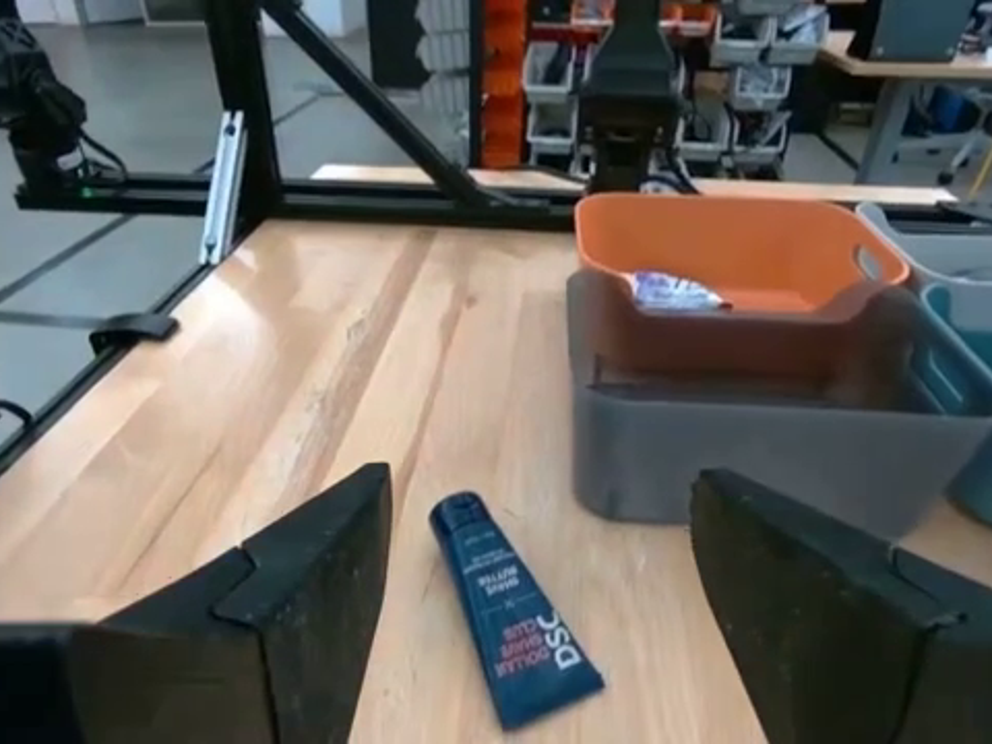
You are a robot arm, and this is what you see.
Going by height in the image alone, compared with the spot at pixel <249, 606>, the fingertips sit higher.
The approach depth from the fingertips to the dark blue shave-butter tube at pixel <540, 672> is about 11.2 centimetres.
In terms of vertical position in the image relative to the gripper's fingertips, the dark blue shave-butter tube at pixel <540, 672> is further down.
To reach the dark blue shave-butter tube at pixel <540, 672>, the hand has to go right.
